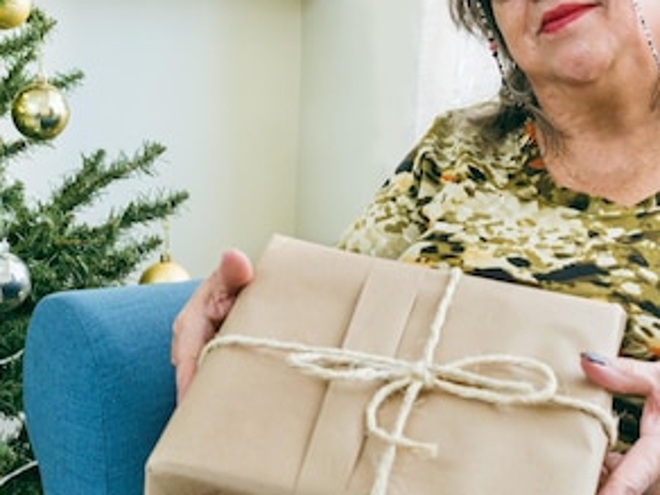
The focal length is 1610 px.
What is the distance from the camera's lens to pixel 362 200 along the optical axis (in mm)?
2830

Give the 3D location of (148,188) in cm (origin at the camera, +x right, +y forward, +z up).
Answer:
(-32, 283, 10)

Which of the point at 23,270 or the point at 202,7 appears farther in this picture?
the point at 202,7

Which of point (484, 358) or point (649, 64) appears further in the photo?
point (649, 64)

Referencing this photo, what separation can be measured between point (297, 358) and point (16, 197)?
2.52 feet

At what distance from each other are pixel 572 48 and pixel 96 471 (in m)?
0.58

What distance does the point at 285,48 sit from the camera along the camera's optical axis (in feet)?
9.79

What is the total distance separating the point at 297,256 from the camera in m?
1.30

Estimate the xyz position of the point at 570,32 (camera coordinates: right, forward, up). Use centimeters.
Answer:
(22, 149, 20)

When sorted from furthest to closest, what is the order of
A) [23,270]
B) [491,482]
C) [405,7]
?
[405,7] > [23,270] > [491,482]

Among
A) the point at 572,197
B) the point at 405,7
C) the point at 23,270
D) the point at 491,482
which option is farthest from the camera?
the point at 405,7

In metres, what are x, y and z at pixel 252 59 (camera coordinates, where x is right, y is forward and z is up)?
(-0.14, 2.95, 0.34)

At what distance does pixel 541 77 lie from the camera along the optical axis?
5.07ft

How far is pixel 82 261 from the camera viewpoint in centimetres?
192

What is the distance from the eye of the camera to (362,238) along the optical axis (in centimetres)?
165

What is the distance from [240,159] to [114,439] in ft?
5.07

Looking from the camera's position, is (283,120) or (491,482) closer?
(491,482)

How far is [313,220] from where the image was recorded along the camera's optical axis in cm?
298

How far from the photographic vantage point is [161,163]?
113 inches

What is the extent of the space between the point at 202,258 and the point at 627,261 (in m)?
1.61

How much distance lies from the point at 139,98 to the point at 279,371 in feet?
5.56

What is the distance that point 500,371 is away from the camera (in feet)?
3.79

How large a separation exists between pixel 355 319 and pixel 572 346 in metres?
0.16
